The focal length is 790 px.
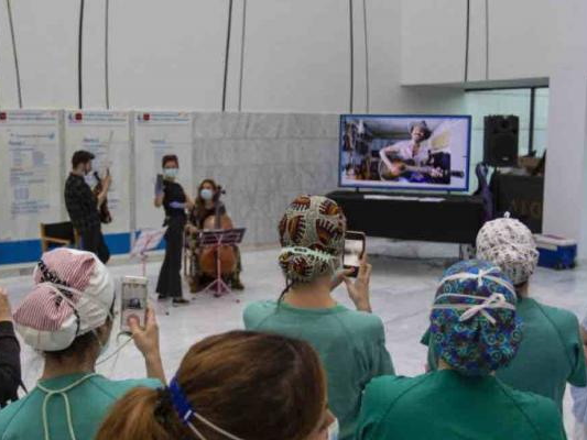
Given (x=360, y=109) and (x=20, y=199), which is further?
(x=360, y=109)

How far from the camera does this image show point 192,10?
9.77 m

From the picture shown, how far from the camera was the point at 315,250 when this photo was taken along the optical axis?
235cm

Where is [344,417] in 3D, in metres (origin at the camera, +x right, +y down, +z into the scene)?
(0.15, 0.57, 2.29)

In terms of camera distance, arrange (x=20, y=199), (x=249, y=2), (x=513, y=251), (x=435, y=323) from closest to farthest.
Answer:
(x=435, y=323)
(x=513, y=251)
(x=20, y=199)
(x=249, y=2)

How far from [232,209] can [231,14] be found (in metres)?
2.53

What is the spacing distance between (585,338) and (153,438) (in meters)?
2.27

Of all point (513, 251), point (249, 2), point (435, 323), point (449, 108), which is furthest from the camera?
point (449, 108)

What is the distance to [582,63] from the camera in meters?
9.49

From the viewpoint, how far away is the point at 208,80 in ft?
33.0

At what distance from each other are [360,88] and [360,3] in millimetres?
1189

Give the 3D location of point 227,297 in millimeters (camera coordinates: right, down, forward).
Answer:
(-654, 768, 7784)

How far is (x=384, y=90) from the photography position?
11743mm

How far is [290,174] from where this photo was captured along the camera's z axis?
11007 mm

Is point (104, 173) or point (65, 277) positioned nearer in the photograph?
point (65, 277)

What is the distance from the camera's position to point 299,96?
11.0 m

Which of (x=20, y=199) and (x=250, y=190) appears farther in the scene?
(x=250, y=190)

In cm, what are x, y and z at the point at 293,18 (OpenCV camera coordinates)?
(0, -274, 1070)

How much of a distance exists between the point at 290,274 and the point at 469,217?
7209 millimetres

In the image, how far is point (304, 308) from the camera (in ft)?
7.52

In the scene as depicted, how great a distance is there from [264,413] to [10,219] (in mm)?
8058

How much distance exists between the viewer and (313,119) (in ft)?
36.4

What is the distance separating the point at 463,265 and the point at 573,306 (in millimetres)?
6203
